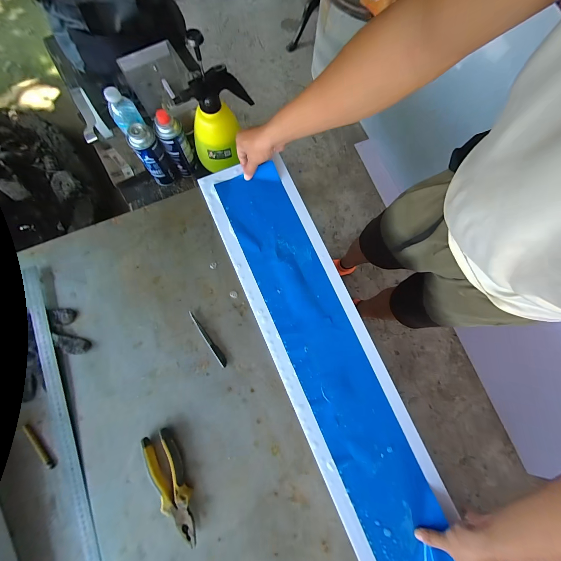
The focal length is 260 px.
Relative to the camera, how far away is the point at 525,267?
1.047 ft

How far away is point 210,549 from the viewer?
1.467 feet

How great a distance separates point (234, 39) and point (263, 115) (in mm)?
497

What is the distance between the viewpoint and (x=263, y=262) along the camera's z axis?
556mm

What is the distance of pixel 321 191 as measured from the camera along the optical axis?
143.0 centimetres

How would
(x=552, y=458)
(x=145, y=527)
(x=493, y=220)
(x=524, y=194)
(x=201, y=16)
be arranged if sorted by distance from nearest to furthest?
(x=524, y=194) → (x=493, y=220) → (x=145, y=527) → (x=552, y=458) → (x=201, y=16)

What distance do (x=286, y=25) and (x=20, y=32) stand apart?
1790 millimetres

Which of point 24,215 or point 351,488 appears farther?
point 24,215

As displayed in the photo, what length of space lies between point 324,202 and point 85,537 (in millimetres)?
1431

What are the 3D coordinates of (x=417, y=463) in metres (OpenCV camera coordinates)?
(0.263, 0.351, 0.496)

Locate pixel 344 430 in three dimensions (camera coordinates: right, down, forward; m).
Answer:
(0.122, 0.287, 0.494)

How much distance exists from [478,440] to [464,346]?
16.25 inches

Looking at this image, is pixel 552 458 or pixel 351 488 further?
pixel 552 458

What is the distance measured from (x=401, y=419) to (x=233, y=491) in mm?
341

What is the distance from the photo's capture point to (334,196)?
1.43 m

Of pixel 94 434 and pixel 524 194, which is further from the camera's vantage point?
pixel 94 434

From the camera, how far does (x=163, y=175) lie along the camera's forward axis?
28.40 inches

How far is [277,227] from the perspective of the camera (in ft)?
1.90

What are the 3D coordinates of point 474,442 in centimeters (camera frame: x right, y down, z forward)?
(87.6, 73.1, 116.7)

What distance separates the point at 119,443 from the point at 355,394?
18.03 inches

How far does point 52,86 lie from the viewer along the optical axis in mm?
1448

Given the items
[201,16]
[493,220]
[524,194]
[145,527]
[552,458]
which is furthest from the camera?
[201,16]

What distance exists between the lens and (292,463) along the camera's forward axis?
48.8cm
